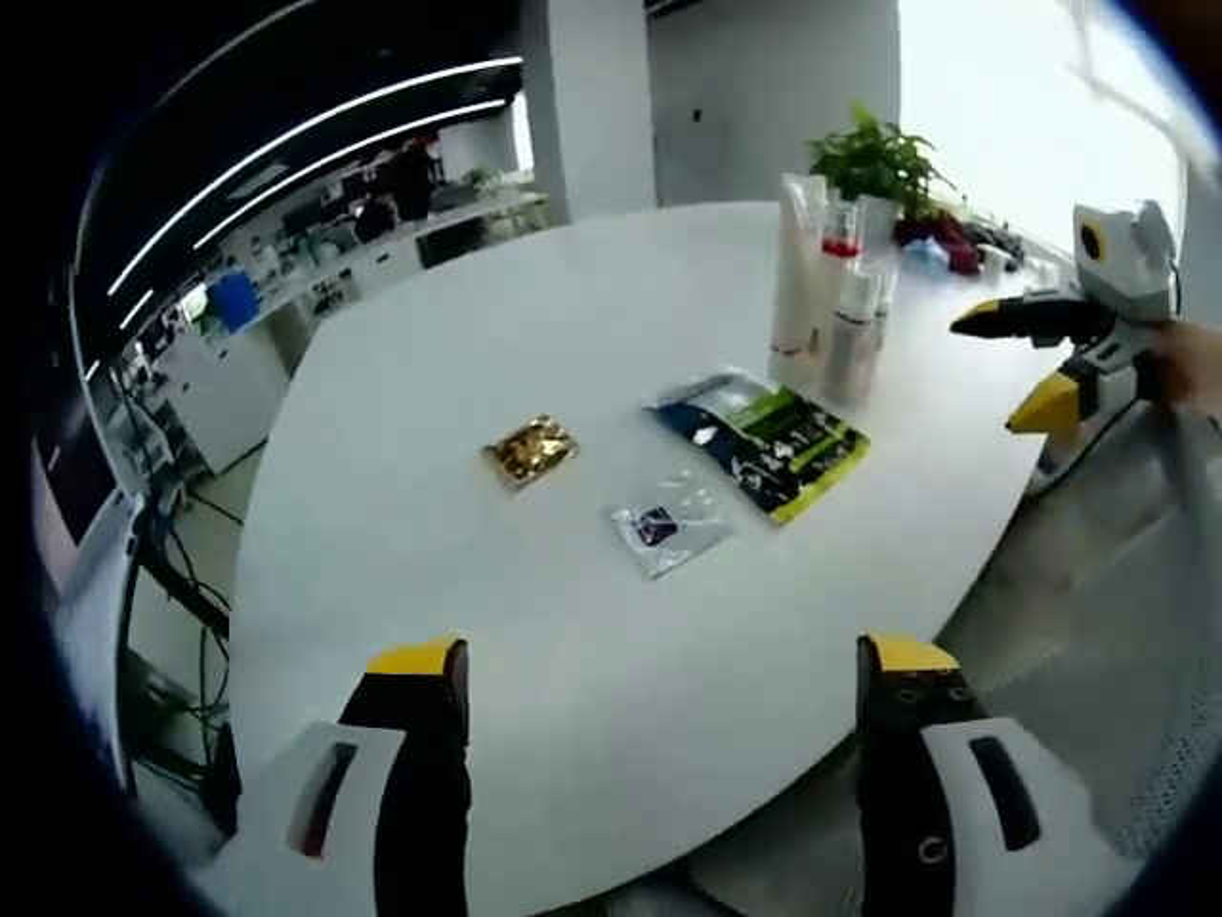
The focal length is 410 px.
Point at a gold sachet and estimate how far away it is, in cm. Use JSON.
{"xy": [531, 451], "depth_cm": 30.8}
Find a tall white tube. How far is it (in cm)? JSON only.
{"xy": [793, 268], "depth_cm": 27.2}
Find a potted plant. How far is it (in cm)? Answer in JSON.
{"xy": [879, 163], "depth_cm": 61.8}
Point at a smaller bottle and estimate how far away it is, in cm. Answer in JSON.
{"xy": [856, 341], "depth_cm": 27.9}
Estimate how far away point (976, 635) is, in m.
0.171
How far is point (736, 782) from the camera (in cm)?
14.3
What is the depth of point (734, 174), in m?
2.360
